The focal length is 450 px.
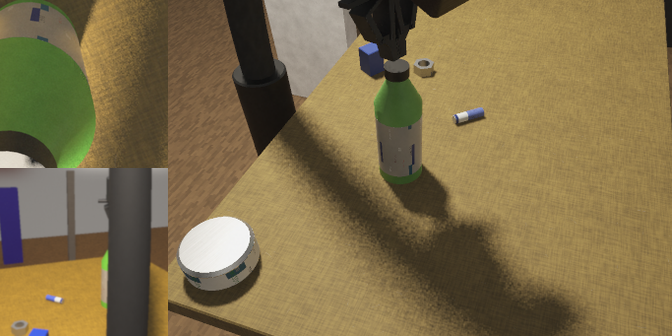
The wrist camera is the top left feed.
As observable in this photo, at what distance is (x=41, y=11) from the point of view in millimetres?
240

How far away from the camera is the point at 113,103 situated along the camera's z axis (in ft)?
0.99

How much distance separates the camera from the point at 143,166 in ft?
1.05

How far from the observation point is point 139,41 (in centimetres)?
29.0
